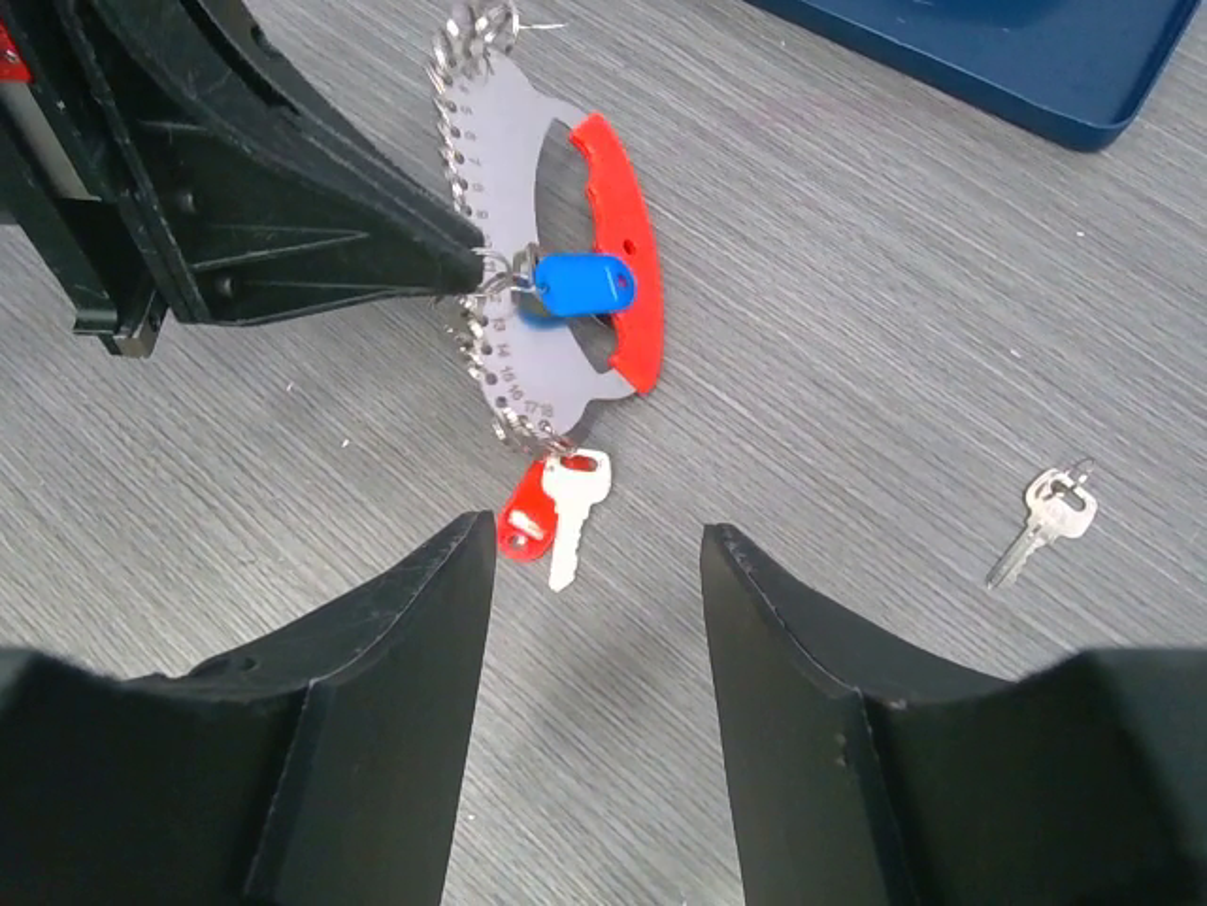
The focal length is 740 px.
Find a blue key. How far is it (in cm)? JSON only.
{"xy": [576, 284], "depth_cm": 26.0}
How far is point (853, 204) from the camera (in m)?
0.31
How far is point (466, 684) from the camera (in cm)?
12.7
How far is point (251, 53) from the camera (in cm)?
17.9
